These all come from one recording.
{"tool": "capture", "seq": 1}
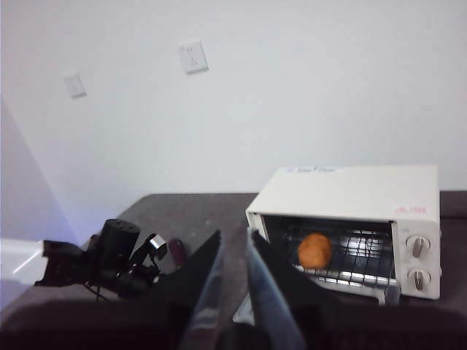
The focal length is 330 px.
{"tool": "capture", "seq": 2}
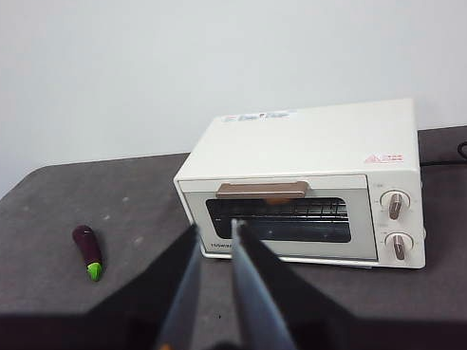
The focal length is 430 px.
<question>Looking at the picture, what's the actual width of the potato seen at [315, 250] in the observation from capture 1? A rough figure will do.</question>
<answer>Around 7 cm.</answer>
